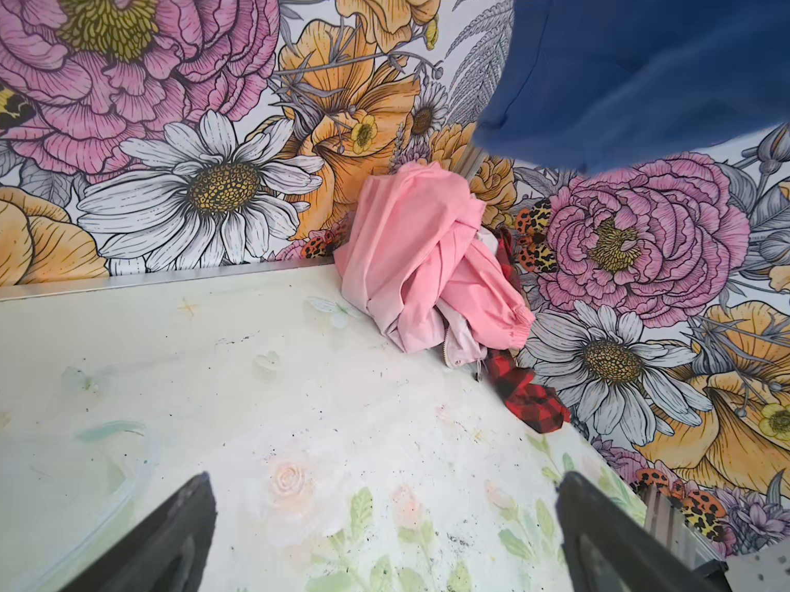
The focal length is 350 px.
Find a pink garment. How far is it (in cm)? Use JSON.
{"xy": [412, 257], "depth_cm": 58.0}
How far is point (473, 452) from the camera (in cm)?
55.4
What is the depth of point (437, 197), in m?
0.60
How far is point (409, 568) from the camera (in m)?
0.39
